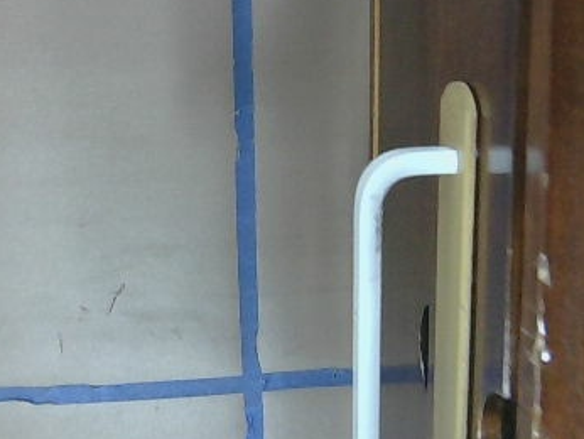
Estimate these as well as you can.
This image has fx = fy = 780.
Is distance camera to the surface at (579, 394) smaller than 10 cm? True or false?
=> false
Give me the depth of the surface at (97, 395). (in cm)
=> 41.4 cm
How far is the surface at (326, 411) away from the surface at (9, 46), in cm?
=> 25.2 cm
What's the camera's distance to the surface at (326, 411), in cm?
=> 43.1 cm
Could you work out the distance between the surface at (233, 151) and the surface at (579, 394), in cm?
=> 23.1 cm
